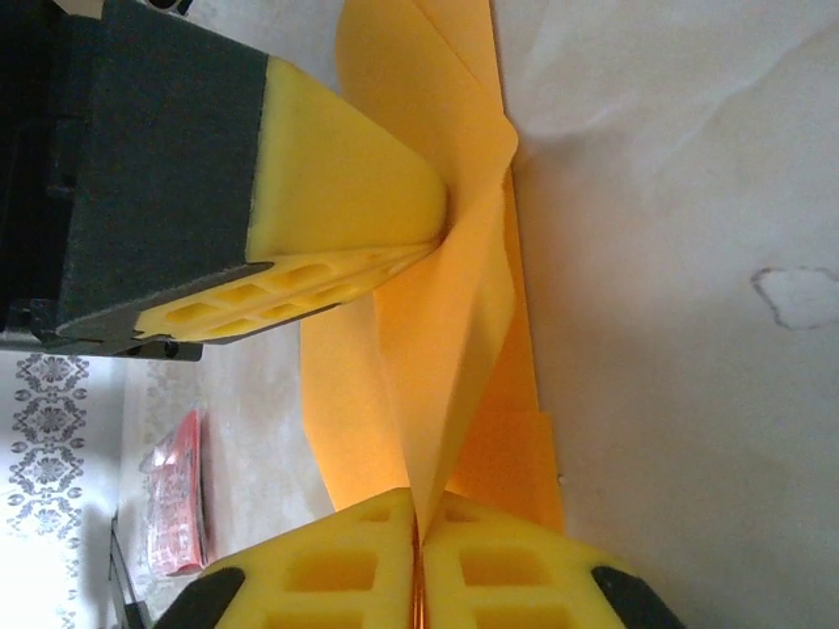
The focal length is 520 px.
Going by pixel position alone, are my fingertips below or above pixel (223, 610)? above
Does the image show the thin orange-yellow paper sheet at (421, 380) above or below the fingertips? above
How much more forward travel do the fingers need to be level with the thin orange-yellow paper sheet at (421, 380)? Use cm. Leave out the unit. 1.9
